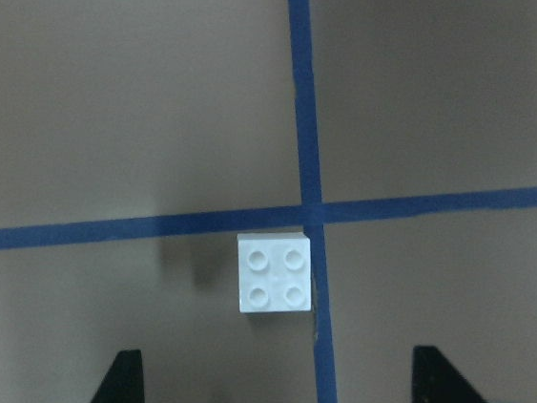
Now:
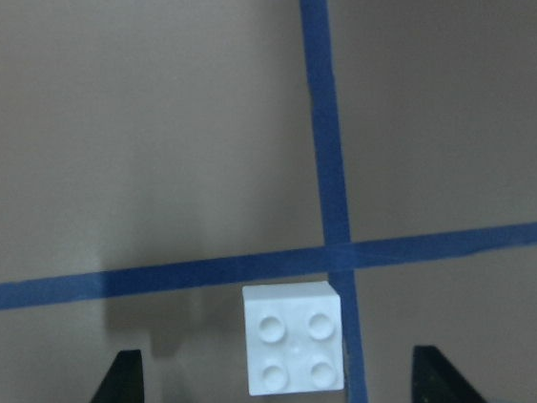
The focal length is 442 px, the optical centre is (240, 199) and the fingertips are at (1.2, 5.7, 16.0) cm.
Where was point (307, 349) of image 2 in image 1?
[284, 277]
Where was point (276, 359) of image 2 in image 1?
[260, 284]
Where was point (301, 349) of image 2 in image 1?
[280, 277]
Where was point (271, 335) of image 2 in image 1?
[257, 265]
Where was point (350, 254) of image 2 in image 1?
[321, 212]
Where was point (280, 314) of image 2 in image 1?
[265, 250]
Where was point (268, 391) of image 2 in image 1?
[254, 308]
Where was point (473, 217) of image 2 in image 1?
[416, 187]
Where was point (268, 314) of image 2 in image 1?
[256, 249]
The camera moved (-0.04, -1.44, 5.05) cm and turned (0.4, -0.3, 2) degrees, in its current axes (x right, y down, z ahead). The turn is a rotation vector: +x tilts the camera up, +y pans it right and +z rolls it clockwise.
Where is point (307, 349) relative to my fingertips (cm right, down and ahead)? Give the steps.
In image 1: (284, 277)
Lens distortion: small
Without the rotation = (284, 277) rotated by (-0.4, 0.3, -2) degrees = (289, 279)
Parallax in y = 279 - 349 = -70 px
Pixels from centre = 279 - 199 = 80 px
Depth = (focal length * move down - pixels from centre * move ahead) / parallax = (442 * (-1.44) - 80 * 5.05) / (-70) = (-636.48 - 404) / (-70) = -1040.48 / (-70) = 14.9 cm
Right of the camera = (x - centre x) * depth / focal length = (307 - 240) * 14.9 / 442 = 2.3 cm
Down from the camera = (y - centre y) * depth / focal length = (349 - 199) * 14.9 / 442 = 5.1 cm
From the fingertips = (right, down, depth) - fingertips = (2.3, 5.1, 14.9) - (1.2, 5.7, 16.0) = (1.1, -0.6, -1.1) cm
Between the fingers? yes
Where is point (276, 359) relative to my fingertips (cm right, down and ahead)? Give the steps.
In image 1: (260, 284)
Lens distortion: small
Without the rotation = (260, 284) rotated by (-0.4, 0.3, -2) degrees = (265, 286)
Parallax in y = 286 - 359 = -73 px
Pixels from centre = 286 - 199 = 87 px
Depth = (focal length * move down - pixels from centre * move ahead) / parallax = (442 * (-1.44) - 87 * 5.05) / (-73) = (-636.48 - 439.35) / (-73) = -1075.83 / (-73) = 14.7 cm
Right of the camera = (x - centre x) * depth / focal length = (276 - 240) * 14.7 / 442 = 1.2 cm
Down from the camera = (y - centre y) * depth / focal length = (359 - 199) * 14.7 / 442 = 5.3 cm
From the fingertips = (right, down, depth) - fingertips = (1.2, 5.3, 14.7) - (1.2, 5.7, 16.0) = (0.0, -0.4, -1.3) cm
Between the fingers? yes
